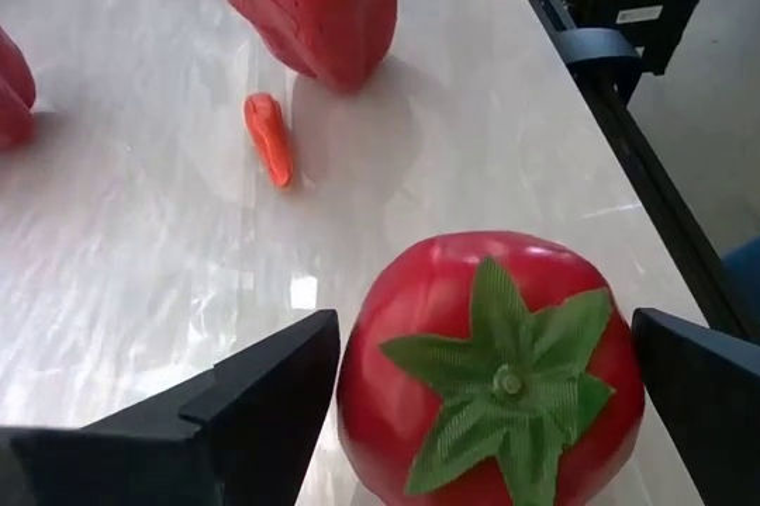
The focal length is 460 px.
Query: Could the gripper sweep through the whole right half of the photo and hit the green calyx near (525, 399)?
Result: yes
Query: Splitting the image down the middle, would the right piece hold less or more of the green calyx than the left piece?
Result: more
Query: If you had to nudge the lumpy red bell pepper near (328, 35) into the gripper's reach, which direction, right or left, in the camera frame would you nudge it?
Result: right
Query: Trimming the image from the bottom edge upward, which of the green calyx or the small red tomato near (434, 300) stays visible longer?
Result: the small red tomato
